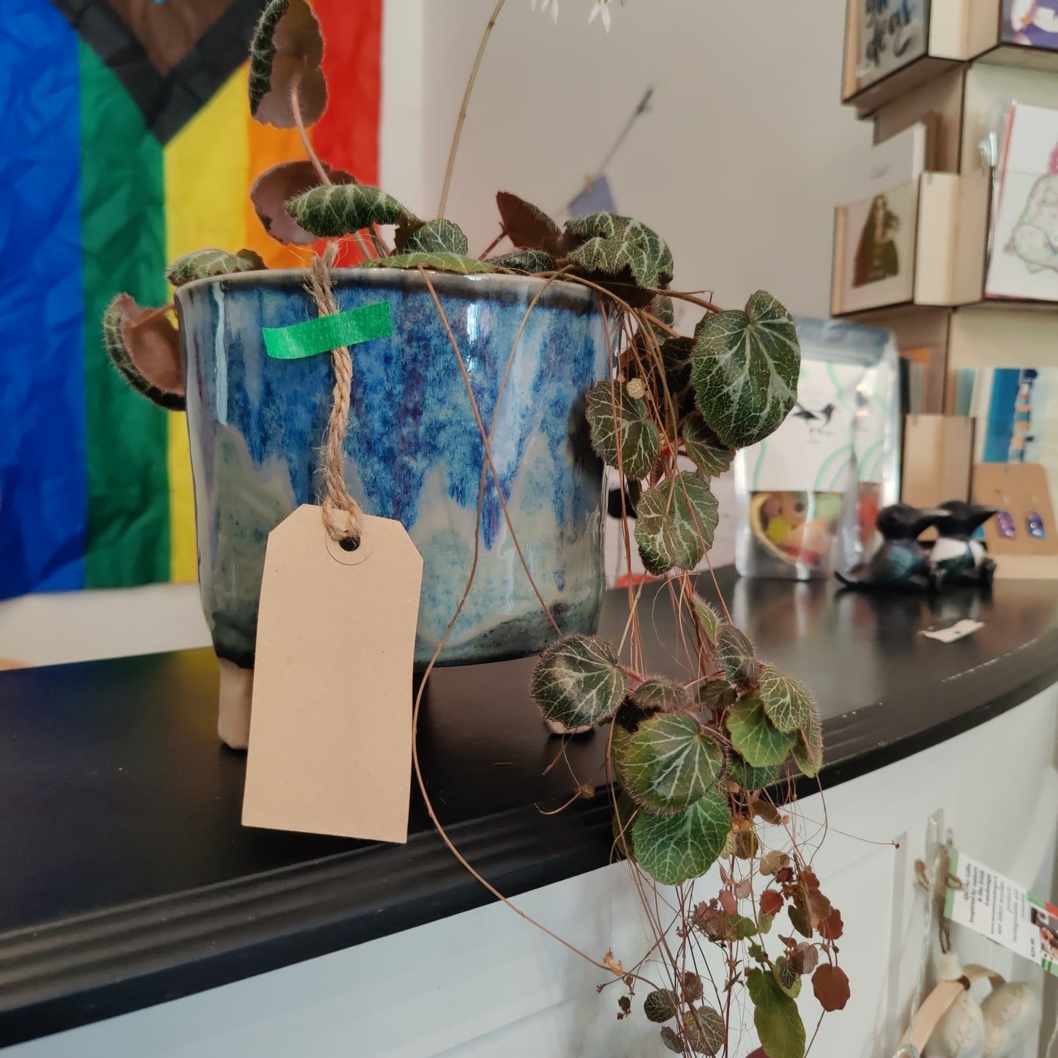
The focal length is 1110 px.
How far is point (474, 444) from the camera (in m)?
0.349
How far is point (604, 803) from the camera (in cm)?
34.8
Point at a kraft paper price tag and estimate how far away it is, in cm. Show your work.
Position in the image: (334, 682)
Endpoints: (318, 508), (325, 832)
Size in the image = √((325 - 318)² + (832 - 508)²) = 324 px
True size ≈ 9.5 cm
Depth = focal length × true size / size in the image = 1110 × 9.5 / 324 = 32.5 cm
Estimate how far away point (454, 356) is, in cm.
34.3
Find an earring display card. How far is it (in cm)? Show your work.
Position in the image: (936, 458)
Endpoints: (928, 506), (944, 415)
Size in the image = √((944 - 928)² + (506 - 415)²) = 92 px
True size ≈ 7.1 cm
Depth = focal length × true size / size in the image = 1110 × 7.1 / 92 = 85.7 cm
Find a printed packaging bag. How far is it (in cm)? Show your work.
Position in the image: (822, 459)
Endpoints: (782, 575), (869, 328)
Size in the image = √((869 - 782)² + (575 - 328)²) = 262 px
True size ≈ 18.6 cm
Depth = focal length × true size / size in the image = 1110 × 18.6 / 262 = 78.8 cm
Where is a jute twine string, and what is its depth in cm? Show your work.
Position in the image: (337, 420)
Endpoints: (327, 247), (346, 547)
Size in the image = √((346 - 327)² + (547 - 247)²) = 301 px
True size ≈ 9.0 cm
Depth = focal length × true size / size in the image = 1110 × 9.0 / 301 = 33.2 cm
